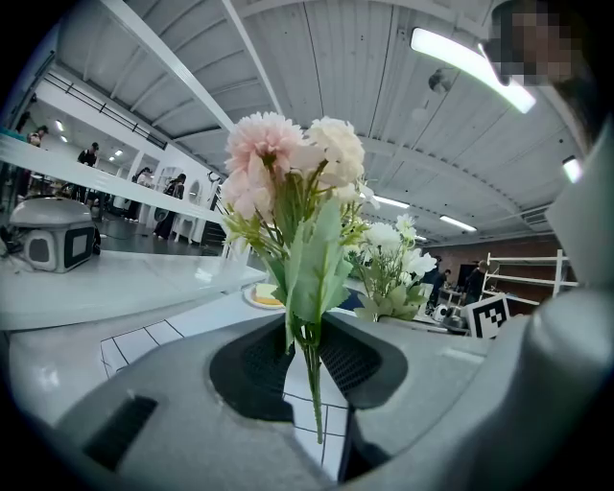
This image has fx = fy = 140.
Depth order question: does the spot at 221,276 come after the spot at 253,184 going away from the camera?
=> yes
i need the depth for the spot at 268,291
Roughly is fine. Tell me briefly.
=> The camera sees the spot at 268,291 at a depth of 503 mm.
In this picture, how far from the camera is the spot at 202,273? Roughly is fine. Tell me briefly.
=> The spot at 202,273 lies at roughly 851 mm from the camera.
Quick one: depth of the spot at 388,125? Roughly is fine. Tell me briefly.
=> The range from the camera to the spot at 388,125 is 1546 mm.
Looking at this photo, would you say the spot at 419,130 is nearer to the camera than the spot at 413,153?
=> yes
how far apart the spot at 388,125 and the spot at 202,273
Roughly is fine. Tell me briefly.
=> Measured point to point, the spot at 388,125 and the spot at 202,273 are 2724 mm apart.
